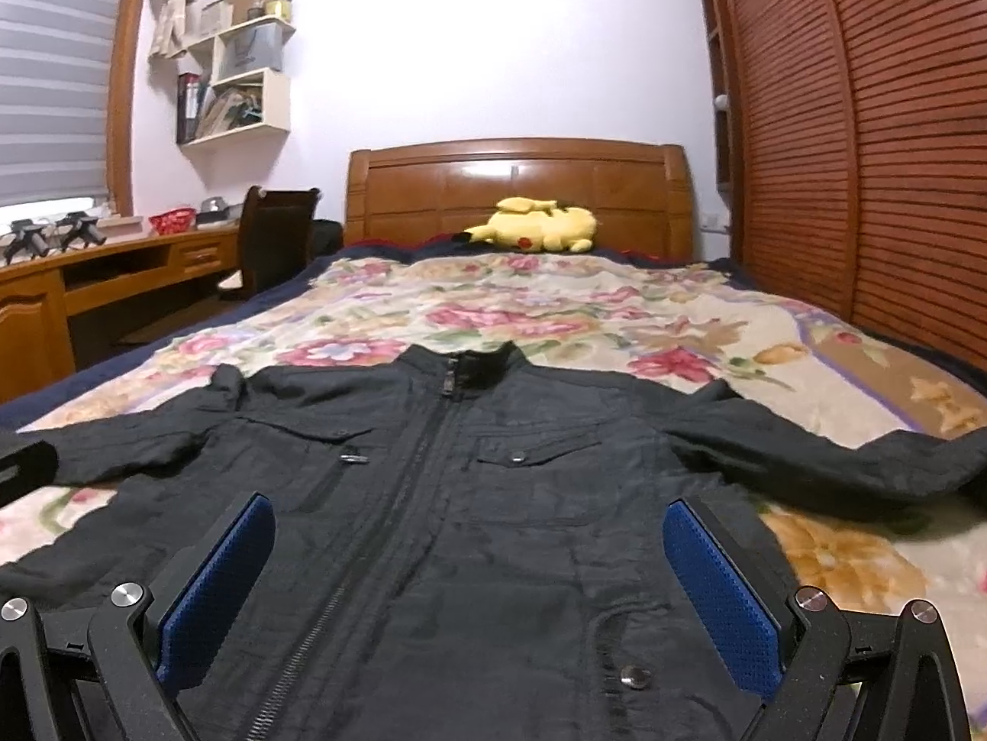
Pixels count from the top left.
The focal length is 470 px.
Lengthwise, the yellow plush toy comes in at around 0.39 metres.
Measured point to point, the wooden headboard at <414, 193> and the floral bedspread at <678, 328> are 1.41 metres apart.
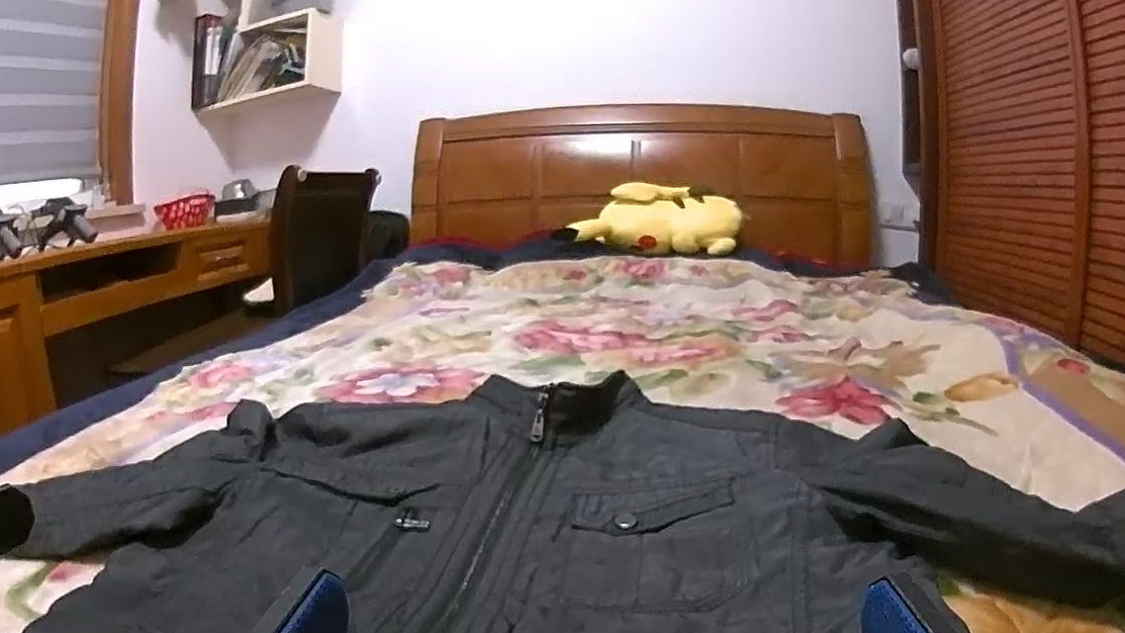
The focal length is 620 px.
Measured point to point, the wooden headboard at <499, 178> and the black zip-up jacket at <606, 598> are 1.80 metres apart.
